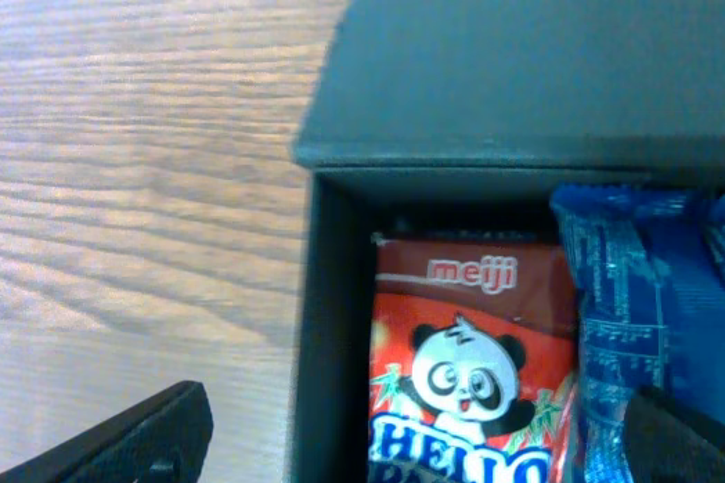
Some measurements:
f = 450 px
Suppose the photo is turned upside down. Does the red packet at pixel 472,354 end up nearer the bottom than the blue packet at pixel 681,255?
no
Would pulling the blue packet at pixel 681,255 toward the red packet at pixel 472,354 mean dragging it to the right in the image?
no
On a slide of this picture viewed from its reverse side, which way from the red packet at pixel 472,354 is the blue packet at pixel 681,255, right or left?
left
